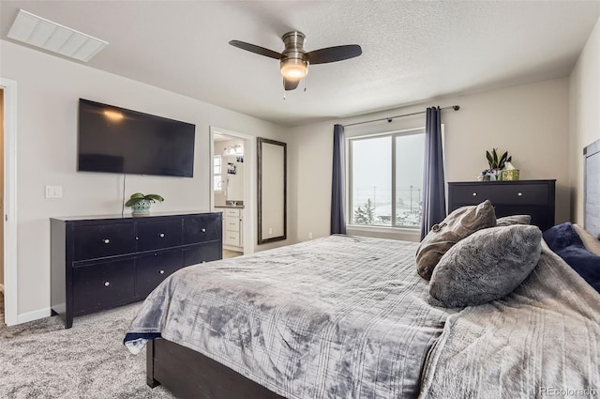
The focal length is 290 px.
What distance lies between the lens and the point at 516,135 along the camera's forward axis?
3662 mm

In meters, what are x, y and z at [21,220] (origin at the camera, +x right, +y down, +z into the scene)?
(-2.59, 0.19, 2.71)

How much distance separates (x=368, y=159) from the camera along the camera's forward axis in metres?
5.12

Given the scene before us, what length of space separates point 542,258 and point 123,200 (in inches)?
150

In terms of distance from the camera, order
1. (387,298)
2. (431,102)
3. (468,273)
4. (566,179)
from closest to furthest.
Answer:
1. (468,273)
2. (387,298)
3. (566,179)
4. (431,102)

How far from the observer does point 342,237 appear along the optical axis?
10.4ft

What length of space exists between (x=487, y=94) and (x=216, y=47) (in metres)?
3.44

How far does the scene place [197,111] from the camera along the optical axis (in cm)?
423

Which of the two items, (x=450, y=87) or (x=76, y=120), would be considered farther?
(x=450, y=87)

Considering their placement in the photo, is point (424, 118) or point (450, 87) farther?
point (424, 118)

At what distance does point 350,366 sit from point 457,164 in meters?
3.84

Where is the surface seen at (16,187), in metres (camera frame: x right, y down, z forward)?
(-2.61, -0.11, 2.68)

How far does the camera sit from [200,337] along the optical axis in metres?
1.44

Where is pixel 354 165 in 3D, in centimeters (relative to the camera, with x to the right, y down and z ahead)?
(99, -61, 529)

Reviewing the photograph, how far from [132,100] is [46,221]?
161 cm

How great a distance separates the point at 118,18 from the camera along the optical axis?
2.25 m

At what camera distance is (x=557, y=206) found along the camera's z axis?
3.43 metres

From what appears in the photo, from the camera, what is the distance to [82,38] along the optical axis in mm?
2520

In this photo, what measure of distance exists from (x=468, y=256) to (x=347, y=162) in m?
4.20

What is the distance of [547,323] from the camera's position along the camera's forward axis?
902 mm

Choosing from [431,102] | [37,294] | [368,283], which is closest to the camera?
[368,283]

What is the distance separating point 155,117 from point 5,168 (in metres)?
1.51

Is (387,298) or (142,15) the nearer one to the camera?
(387,298)
